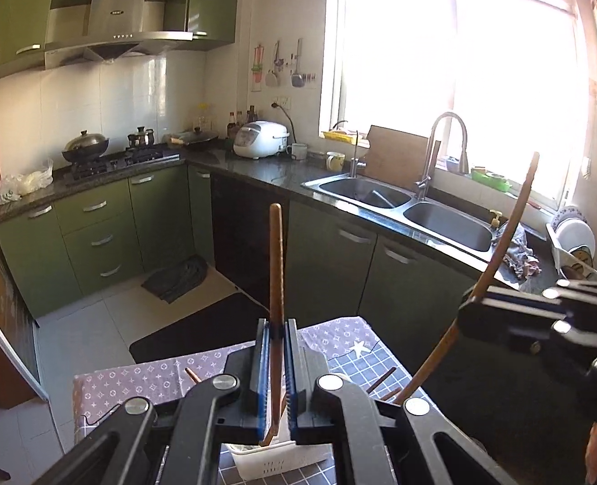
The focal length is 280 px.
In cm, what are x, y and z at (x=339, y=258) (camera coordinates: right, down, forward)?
(15.1, 5.9, 101.9)

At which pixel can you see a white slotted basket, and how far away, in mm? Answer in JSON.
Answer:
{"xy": [273, 460], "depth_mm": 225}

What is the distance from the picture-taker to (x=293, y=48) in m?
1.432

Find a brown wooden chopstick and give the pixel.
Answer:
(276, 253)

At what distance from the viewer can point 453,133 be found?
3.682 feet

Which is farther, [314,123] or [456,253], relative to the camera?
[314,123]

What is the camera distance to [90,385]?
34.0 cm

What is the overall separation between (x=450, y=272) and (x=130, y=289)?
1.791 metres

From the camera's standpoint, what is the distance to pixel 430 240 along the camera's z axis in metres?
0.782

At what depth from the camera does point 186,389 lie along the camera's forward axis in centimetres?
38.3

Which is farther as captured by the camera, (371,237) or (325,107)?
(325,107)

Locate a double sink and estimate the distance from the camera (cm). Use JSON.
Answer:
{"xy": [404, 208], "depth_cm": 100.4}

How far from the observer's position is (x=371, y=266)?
92.9 cm

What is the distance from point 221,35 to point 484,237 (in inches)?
77.71

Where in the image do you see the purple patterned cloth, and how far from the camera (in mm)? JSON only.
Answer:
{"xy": [150, 383], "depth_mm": 381}

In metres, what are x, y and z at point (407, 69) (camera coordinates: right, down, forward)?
(0.575, -0.892, 1.162)

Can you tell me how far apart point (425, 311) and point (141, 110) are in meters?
2.125

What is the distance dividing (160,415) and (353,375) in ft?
1.477

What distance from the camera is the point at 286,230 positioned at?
46.28 inches

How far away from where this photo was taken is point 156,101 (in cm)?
170.7

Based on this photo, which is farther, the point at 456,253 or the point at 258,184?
the point at 258,184
